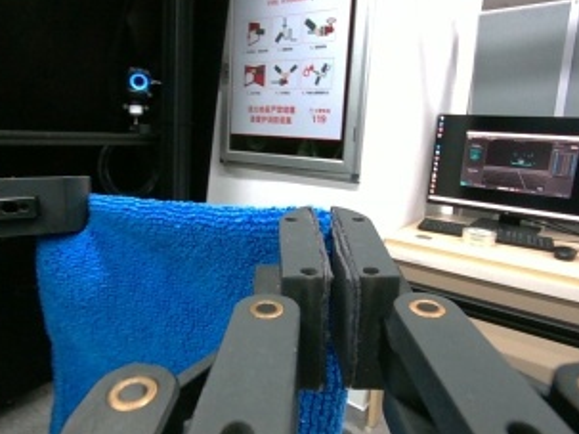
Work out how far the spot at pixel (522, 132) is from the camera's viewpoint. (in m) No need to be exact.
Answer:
1.5 m
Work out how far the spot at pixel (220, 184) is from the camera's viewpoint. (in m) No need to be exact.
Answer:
1.8 m
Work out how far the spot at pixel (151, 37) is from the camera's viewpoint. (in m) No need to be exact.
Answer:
1.5 m
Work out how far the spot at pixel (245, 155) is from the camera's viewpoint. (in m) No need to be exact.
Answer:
1.7 m
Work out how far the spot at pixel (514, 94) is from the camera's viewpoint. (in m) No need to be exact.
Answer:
1.7 m
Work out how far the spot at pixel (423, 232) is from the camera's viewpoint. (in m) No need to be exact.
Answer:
1.5 m
